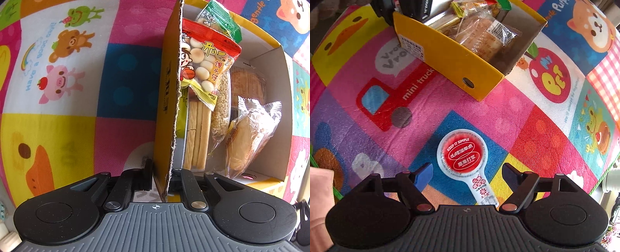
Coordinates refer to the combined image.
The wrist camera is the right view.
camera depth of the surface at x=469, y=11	0.160 metres
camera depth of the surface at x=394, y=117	0.167 metres
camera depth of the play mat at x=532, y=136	0.207 metres
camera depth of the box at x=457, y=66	0.154 metres
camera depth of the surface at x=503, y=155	0.192 metres
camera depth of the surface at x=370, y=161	0.152 metres
